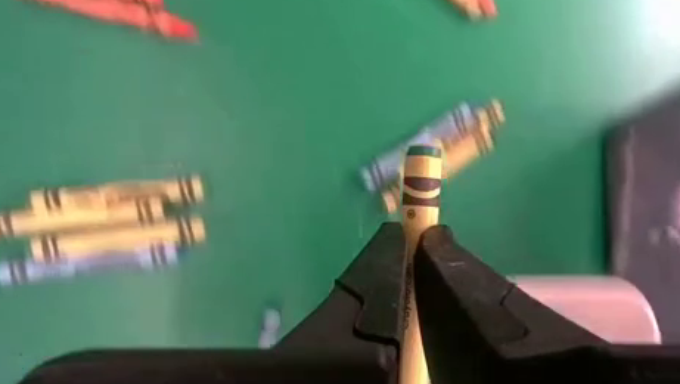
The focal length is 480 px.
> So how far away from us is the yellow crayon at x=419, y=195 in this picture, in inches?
4 in
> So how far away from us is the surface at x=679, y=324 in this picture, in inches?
9 in
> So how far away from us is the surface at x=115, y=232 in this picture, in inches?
9 in
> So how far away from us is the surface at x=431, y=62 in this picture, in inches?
11 in
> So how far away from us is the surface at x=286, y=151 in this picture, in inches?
10 in
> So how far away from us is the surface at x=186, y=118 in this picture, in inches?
10 in
